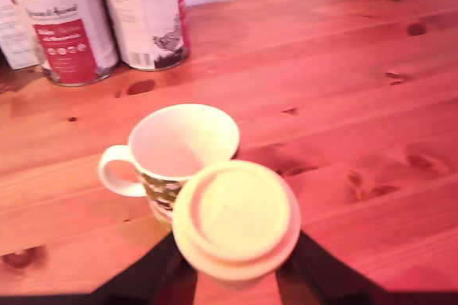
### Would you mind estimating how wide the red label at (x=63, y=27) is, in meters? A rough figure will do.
0.05 meters

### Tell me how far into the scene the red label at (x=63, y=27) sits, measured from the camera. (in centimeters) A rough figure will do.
41 centimeters

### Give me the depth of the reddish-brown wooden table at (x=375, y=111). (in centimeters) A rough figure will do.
40 centimeters

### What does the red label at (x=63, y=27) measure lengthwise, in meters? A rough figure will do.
0.08 meters

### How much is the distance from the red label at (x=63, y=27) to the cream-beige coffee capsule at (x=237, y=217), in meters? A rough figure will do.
0.40 meters

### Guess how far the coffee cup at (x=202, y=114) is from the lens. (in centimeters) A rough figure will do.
27 centimeters

